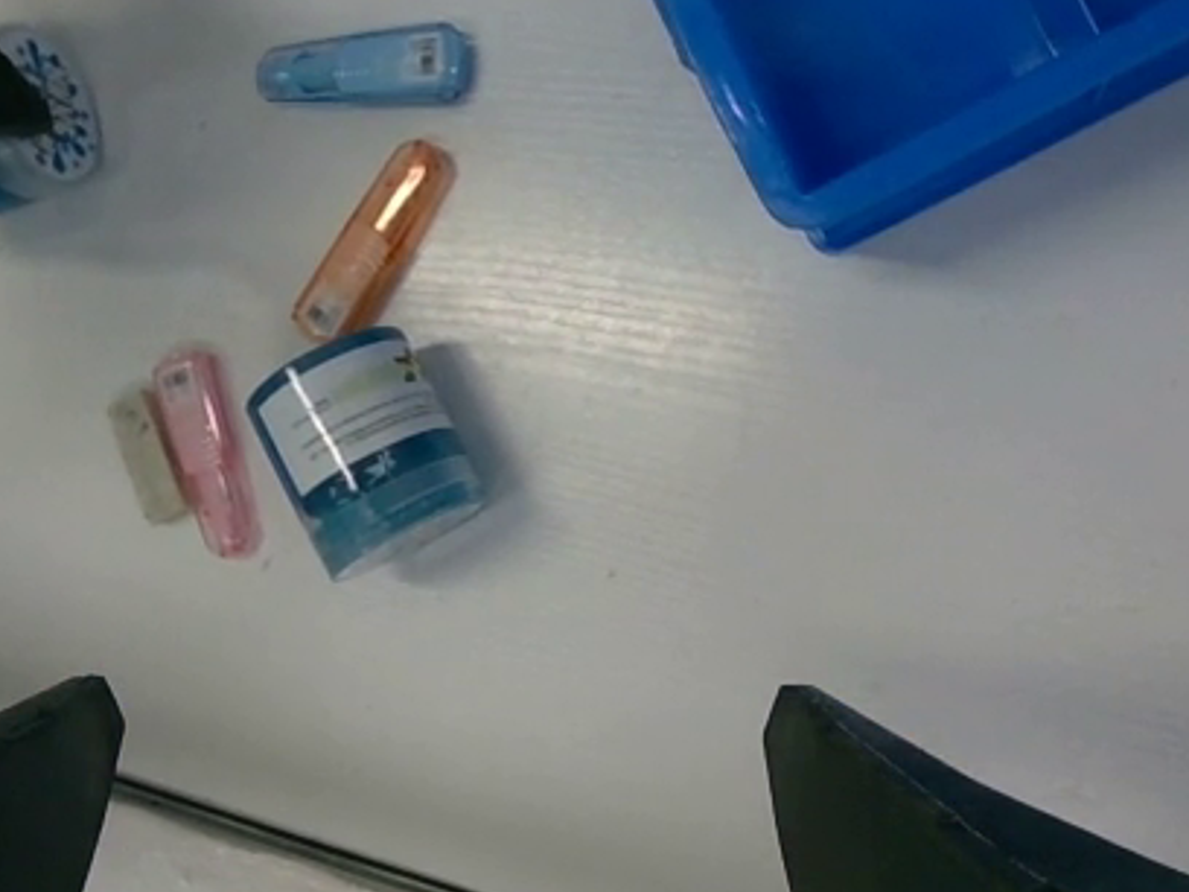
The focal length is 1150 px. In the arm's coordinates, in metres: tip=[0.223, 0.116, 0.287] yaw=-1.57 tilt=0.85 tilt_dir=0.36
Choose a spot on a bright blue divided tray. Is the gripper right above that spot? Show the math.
Bright blue divided tray: pixel (899, 30)
Going straight down, the gripper lands at: (762, 550)
Error right in the picture ≈ 0.041 m
Error up in the picture ≈ 0.168 m
Picture right, in the arm's axes = (cos(yaw), sin(yaw)) = (cos(-1.57), sin(-1.57)) = (0.001, -1.000)
Picture up, in the arm's axes = (-sin(yaw), cos(yaw)) = (1.000, 0.001)
Move = error right × picture right + error up × picture up = 0.041 × (0.001, -1.000) + 0.168 × (1.000, 0.001) = (0.168, -0.041) m
New position = tip + move = (0.223, 0.116) + (0.168, -0.041) = (0.391, 0.075) m
Length of the move = √(0.168² + (-0.041)²) = 0.173 m
Lined up (within 0.02 m)? 0.173 ≥ 0.02, so no
